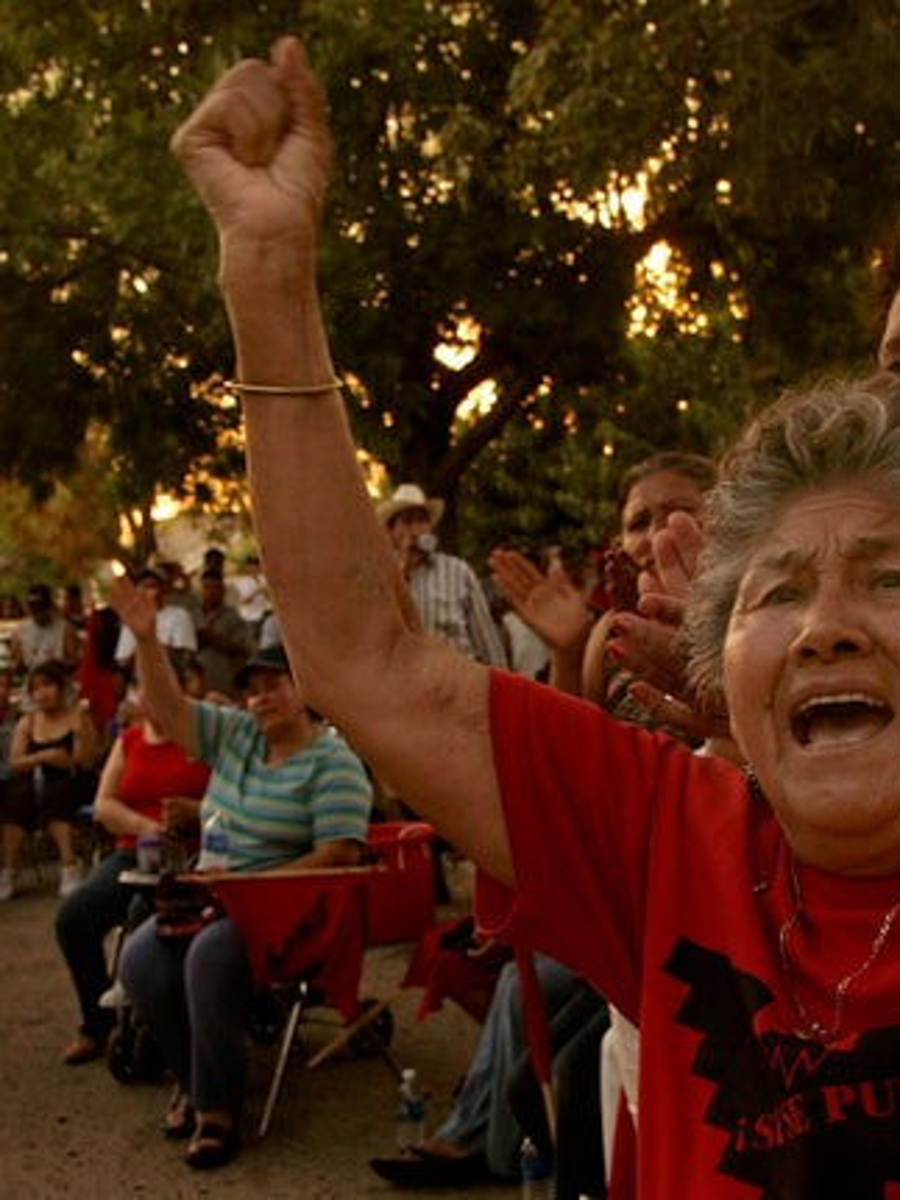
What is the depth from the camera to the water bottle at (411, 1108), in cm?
602.0
